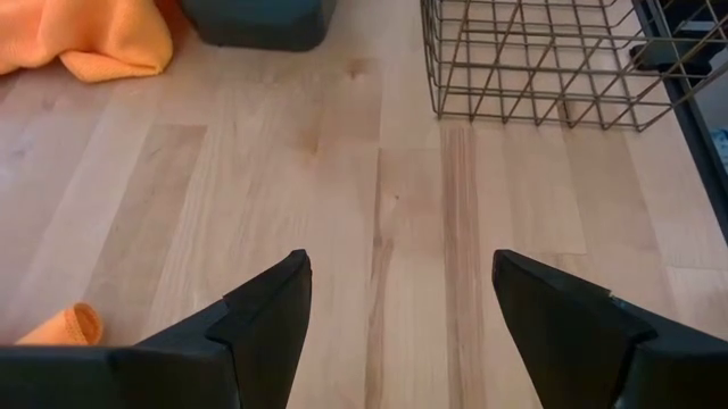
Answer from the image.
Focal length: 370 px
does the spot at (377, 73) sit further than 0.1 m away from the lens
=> yes
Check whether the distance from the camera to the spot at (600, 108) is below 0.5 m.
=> yes
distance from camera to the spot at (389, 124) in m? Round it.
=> 0.29
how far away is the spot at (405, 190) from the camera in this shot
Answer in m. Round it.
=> 0.26
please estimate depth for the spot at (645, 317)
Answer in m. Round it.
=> 0.07
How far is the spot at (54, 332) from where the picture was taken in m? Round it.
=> 0.20
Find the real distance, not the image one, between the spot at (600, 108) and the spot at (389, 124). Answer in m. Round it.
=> 0.17
